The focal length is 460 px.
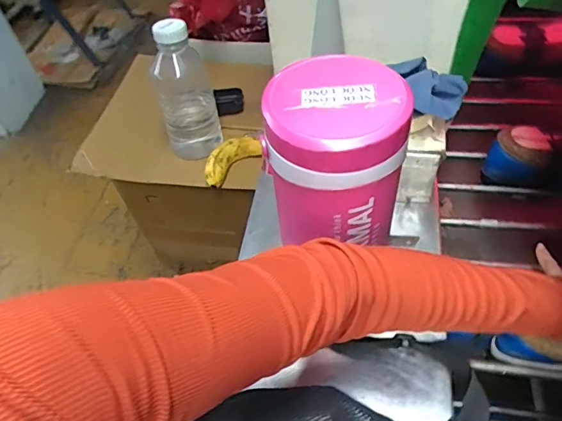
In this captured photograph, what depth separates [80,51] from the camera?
7.435 ft

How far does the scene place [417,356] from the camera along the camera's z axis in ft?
1.507

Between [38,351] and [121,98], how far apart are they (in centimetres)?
69.6

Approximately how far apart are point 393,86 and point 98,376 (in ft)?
0.967

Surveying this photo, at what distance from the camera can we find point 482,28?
531 millimetres

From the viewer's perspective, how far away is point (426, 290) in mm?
346

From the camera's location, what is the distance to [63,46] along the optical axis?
88.11 inches

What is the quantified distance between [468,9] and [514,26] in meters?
0.329

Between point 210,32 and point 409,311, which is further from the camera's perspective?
point 210,32

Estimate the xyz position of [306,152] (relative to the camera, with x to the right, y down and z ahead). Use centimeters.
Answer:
(1.8, -4.2, 33.4)

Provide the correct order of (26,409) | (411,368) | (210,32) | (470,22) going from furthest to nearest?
1. (210,32)
2. (470,22)
3. (411,368)
4. (26,409)

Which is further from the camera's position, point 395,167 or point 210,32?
point 210,32

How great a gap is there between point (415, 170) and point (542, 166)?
20.1 centimetres

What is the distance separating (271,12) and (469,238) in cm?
49.3

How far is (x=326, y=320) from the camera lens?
0.971ft

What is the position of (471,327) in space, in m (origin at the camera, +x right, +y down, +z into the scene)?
(0.155, 0.096, 0.373)

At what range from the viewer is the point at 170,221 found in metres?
0.902

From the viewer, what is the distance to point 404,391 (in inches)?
17.55

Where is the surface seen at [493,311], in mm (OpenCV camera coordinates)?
(168, 81, 364)

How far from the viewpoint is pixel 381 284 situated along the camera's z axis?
33.8 cm

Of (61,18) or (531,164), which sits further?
(61,18)

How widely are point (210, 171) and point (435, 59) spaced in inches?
13.93

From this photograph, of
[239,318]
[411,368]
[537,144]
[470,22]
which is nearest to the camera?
[239,318]
